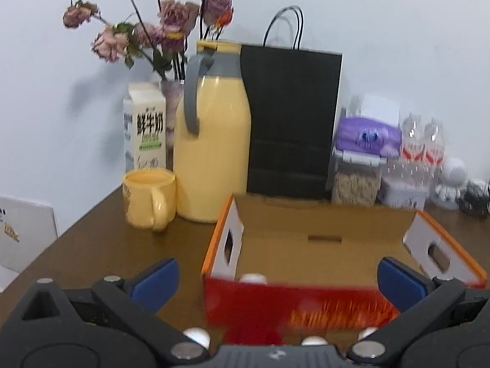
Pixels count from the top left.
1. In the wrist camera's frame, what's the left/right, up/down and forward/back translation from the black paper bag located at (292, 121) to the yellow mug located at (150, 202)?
0.235m to the left, 0.160m down, 0.167m back
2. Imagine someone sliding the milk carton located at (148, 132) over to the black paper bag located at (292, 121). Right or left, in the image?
right
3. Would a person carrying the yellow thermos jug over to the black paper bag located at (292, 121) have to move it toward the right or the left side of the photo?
right
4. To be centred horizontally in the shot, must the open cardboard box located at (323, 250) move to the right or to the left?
left
